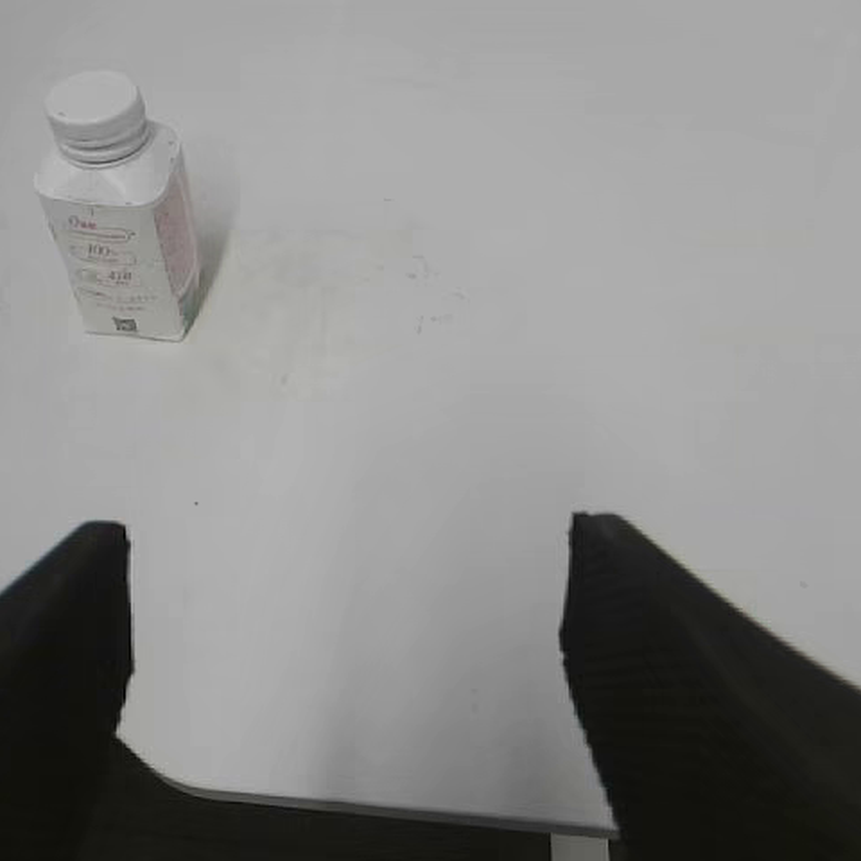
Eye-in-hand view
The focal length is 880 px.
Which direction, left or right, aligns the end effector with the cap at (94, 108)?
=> left
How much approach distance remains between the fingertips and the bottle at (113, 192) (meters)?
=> approximately 0.278 meters
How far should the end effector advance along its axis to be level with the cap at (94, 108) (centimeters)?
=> approximately 27.8 centimeters
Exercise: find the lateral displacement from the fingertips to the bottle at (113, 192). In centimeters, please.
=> 9.5 centimeters to the left
